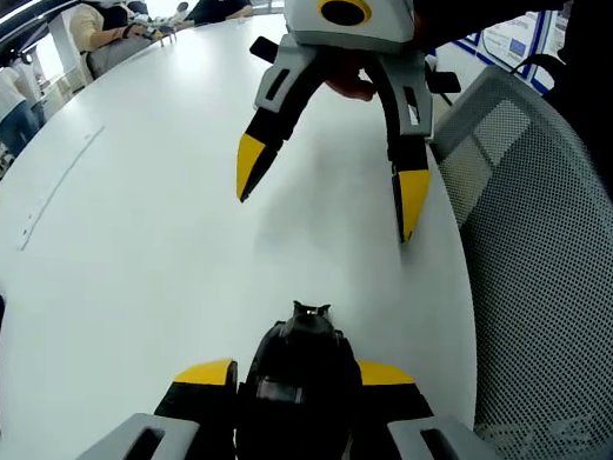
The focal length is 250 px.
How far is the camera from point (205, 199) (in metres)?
0.234

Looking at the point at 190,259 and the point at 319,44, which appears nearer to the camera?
the point at 319,44

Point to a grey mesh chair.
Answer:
[566, 292]

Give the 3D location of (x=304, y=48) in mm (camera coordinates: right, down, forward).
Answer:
(-1, -128, 142)

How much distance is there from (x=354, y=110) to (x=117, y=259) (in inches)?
14.38

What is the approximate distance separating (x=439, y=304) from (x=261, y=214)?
17.5 centimetres

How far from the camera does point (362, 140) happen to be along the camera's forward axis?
0.296 metres

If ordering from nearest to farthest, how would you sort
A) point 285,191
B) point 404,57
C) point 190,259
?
point 404,57 → point 190,259 → point 285,191

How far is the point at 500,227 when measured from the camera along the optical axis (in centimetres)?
20.7

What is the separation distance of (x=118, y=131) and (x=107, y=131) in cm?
4.3

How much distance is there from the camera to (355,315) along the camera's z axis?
6.88 inches

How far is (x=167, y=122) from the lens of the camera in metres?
0.328

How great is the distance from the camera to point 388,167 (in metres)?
0.268

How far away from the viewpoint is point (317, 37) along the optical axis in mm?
129

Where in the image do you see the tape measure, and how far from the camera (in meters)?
(298,398), 0.071 meters

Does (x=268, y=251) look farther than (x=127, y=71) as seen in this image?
No

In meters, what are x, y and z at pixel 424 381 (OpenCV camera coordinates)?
(0.089, 0.111, 0.145)

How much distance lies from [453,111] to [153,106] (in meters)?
0.508

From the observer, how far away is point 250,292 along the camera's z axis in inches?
7.16
